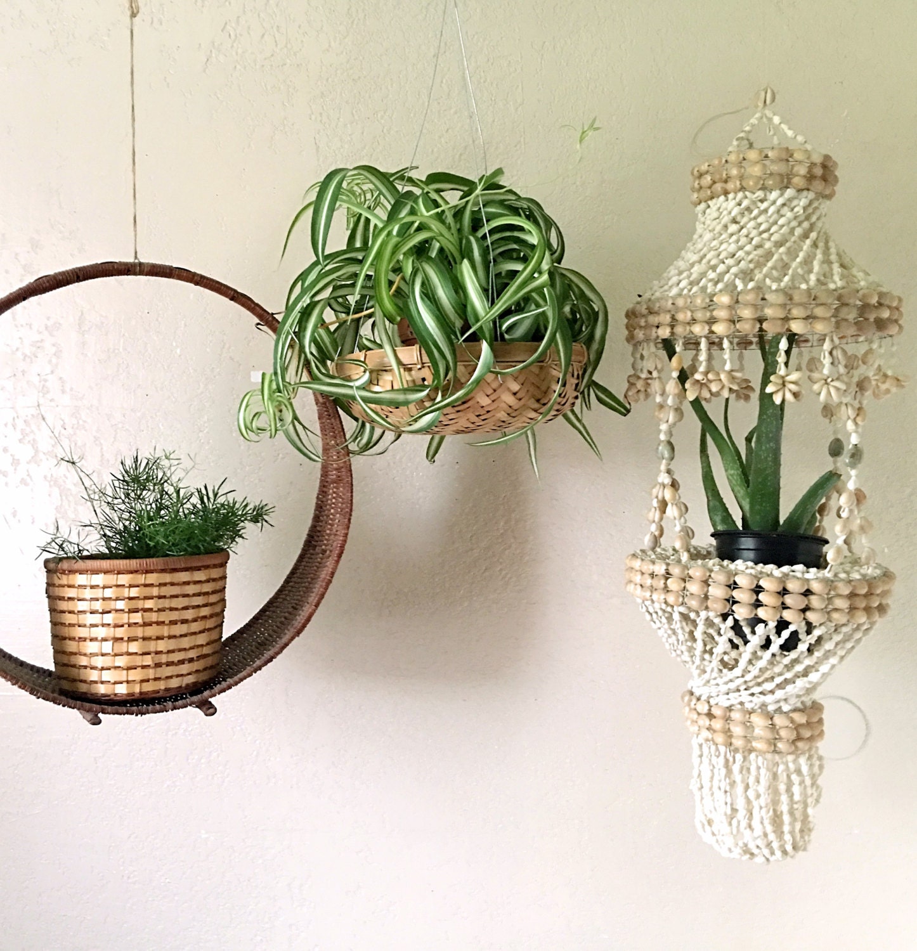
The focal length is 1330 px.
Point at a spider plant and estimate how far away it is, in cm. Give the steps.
Location: (427, 294)
Edges: (276, 336), (576, 271)
Apparent span = √((576 - 276)² + (336 - 271)²) = 307 px
Real span ≈ 27.6 cm
Distance = focal length · real span / apparent span = 1330 · 27.6 / 307 = 119.6 cm
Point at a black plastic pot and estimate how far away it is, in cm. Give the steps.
Location: (774, 556)
Edges: (764, 532), (787, 652)
Apparent span = √((787 - 764)² + (652 - 532)²) = 122 px
Real span ≈ 11.0 cm
Distance = focal length · real span / apparent span = 1330 · 11.0 / 122 = 119.9 cm
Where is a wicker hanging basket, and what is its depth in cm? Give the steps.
Location: (488, 395)
Edges: (332, 370), (578, 389)
Apparent span = √((578 - 332)² + (389 - 370)²) = 247 px
Real span ≈ 21.8 cm
Distance = focal length · real span / apparent span = 1330 · 21.8 / 247 = 117.4 cm
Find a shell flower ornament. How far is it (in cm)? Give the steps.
Location: (763, 551)
Edges: (751, 859), (768, 89)
Apparent span = √((768 - 751)² + (859 - 89)²) = 770 px
Real span ≈ 69.3 cm
Distance = focal length · real span / apparent span = 1330 · 69.3 / 770 = 119.7 cm
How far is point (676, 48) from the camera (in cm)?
143.3
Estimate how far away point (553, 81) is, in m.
1.440
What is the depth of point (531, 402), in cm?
117.8
